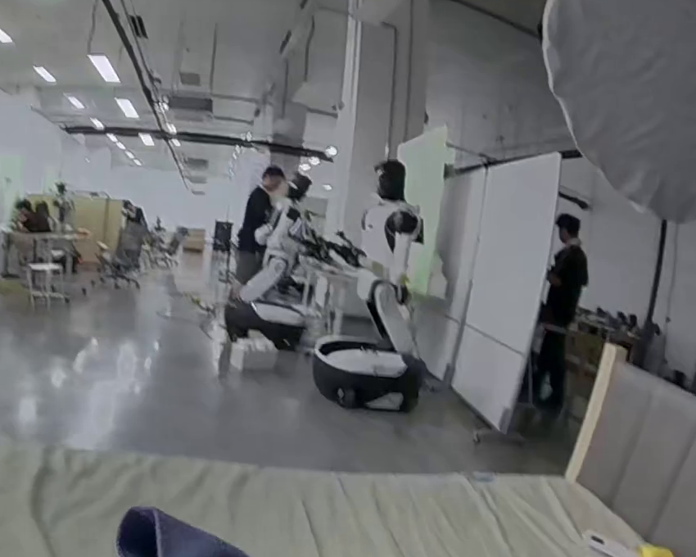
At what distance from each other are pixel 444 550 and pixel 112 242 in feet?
20.804

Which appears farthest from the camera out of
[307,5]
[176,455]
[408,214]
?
[307,5]

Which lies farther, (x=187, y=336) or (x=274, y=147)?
(x=274, y=147)

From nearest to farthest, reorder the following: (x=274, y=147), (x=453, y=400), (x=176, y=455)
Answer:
(x=176, y=455), (x=453, y=400), (x=274, y=147)

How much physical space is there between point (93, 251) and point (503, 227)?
5284 mm

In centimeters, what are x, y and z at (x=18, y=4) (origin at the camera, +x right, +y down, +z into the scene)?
(-417.0, -437.7, 499.0)

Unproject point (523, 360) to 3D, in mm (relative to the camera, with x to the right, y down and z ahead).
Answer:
(1094, 439, 2783)

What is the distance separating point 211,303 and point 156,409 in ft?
10.396

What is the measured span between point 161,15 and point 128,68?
3.396 ft

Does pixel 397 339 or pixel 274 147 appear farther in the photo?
pixel 274 147

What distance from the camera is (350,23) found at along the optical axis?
6218 millimetres

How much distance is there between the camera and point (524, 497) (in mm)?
1038

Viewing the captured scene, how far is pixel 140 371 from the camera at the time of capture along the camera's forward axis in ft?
9.249

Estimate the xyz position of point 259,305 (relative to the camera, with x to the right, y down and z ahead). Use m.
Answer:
(-0.757, 0.234, 4.007)

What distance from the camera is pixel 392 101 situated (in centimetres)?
619.4

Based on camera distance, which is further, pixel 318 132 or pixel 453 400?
pixel 318 132

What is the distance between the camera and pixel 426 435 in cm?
268.7

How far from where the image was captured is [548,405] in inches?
160.28

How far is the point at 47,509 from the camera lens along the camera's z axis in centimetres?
55.9

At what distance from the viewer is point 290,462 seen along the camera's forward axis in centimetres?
200.8

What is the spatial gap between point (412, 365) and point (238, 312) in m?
1.631

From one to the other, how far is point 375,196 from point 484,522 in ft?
8.021

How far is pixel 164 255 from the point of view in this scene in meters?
6.488
